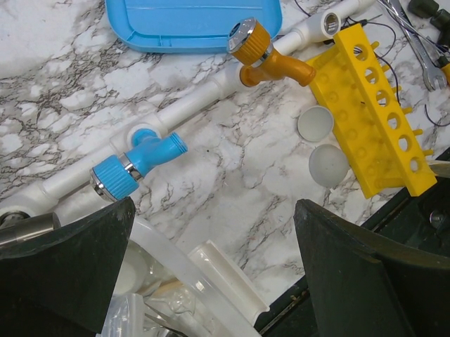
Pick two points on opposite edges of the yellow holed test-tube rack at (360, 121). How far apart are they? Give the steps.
Real size ≈ 21.1 cm
Edge pixels: (334, 46), (404, 185)
Size in the image = sqrt((404 - 334)^2 + (185 - 46)^2) = 156 px
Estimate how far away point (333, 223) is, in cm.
10.3
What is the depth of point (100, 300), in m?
0.108
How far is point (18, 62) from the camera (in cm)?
32.8
